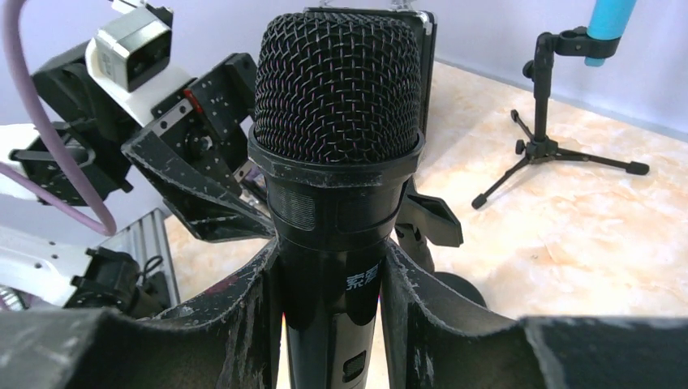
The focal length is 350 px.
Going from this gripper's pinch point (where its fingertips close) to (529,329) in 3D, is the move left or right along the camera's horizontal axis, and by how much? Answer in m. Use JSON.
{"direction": "right", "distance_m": 0.024}

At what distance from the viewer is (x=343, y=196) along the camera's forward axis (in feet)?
0.287

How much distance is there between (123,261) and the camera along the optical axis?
485mm

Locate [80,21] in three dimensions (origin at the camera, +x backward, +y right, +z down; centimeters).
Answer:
(-55.7, -42.4, -28.2)

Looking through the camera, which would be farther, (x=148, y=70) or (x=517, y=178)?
(x=517, y=178)

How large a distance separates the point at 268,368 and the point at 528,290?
38.5cm

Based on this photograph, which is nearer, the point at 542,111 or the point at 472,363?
the point at 472,363

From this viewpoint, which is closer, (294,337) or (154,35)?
(294,337)

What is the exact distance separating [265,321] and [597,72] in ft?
2.148

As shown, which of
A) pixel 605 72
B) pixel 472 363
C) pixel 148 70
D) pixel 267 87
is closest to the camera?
pixel 472 363

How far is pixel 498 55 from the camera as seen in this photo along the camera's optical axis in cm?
67.8

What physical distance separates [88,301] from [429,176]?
20.11 inches

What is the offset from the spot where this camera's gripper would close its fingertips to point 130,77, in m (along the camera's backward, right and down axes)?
(-0.083, -0.139, -0.100)

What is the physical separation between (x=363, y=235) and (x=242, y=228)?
0.189 metres

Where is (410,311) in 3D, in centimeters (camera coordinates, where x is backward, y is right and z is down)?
(-8.1, 1.5, 2.7)

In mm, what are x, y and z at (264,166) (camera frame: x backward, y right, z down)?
(-88, -20, -8)

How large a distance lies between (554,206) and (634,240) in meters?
0.091

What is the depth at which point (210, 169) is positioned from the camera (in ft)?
0.953

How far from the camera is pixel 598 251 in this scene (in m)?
0.400

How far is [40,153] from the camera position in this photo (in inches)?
12.13

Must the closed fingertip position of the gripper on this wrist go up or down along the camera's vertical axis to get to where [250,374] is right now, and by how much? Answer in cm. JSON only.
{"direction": "down", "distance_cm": 1.9}

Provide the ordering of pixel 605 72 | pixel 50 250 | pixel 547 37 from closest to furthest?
pixel 547 37 < pixel 50 250 < pixel 605 72

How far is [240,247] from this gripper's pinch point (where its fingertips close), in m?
0.500

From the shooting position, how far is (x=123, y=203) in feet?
2.451

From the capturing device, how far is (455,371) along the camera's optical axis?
5.3 cm

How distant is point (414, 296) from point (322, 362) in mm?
57

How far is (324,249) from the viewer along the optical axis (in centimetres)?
9.9
